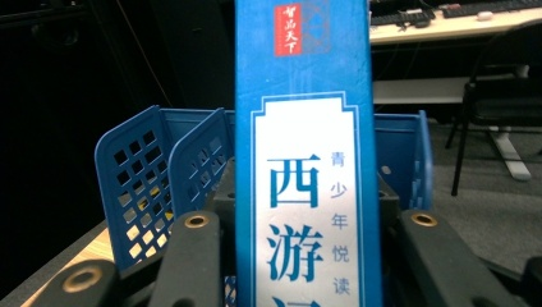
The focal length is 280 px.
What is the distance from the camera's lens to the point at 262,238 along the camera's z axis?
6.9 centimetres

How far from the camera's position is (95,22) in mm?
1141

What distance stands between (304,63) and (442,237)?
0.052 metres

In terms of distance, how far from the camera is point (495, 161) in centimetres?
147.1

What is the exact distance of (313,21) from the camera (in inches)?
2.71

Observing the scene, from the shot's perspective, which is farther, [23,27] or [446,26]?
[446,26]

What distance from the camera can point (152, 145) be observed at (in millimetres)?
283

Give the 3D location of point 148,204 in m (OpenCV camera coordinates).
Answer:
(-0.125, 0.052, 0.285)

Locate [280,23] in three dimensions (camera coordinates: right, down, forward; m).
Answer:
(0.003, -0.033, 0.071)

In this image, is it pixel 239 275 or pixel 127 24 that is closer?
pixel 239 275

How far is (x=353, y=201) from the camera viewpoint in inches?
2.60

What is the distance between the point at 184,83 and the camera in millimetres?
1537

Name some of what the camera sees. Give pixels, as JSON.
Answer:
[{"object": "tall dividers", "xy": [137, 186]}]

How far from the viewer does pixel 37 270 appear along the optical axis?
119.1 cm

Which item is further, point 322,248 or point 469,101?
point 469,101

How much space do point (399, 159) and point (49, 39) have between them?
4.403ft

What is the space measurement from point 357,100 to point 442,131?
2043mm

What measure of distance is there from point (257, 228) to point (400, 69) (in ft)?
6.248
